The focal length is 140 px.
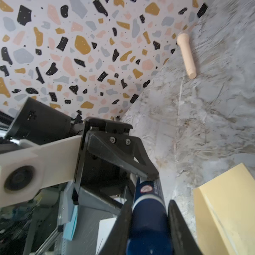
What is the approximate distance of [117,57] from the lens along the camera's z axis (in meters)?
0.666

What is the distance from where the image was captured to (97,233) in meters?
0.544

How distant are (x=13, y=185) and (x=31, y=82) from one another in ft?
2.144

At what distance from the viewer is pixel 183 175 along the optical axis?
1.202 ft

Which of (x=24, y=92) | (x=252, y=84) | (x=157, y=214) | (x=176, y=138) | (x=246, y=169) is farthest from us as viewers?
(x=24, y=92)

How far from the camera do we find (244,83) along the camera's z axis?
0.322 meters

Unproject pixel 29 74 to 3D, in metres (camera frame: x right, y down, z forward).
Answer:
(-0.388, -0.202, 0.650)

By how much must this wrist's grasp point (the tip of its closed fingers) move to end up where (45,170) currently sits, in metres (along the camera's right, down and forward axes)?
(-0.092, -0.011, 0.061)

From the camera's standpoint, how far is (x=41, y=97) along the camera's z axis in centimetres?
70.4

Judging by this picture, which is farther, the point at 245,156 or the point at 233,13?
the point at 233,13

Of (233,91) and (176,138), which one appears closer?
(233,91)

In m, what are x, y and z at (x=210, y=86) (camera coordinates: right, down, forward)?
(0.255, -0.118, 0.400)

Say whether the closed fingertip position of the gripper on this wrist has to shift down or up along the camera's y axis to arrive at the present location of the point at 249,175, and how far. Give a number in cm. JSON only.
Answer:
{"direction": "down", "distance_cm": 4.0}

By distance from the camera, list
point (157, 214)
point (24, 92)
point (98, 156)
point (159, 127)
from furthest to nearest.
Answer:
1. point (24, 92)
2. point (159, 127)
3. point (98, 156)
4. point (157, 214)

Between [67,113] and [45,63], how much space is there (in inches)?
8.77

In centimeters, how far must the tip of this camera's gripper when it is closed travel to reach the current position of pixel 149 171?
3.8

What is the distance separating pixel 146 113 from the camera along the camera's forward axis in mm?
604

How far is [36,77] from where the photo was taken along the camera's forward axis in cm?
65.8

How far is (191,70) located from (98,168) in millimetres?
438

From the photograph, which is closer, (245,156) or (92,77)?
(245,156)

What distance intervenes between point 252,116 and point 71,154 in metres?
0.365

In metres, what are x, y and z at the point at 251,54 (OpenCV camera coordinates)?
(0.334, -0.184, 0.335)

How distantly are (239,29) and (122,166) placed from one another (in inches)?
21.39

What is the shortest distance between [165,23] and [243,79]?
1.482 feet

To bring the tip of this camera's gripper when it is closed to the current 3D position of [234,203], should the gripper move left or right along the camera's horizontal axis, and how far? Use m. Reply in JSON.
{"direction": "right", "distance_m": 0.198}

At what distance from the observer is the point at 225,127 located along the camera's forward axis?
0.323 meters

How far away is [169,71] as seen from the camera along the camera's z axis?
0.588m
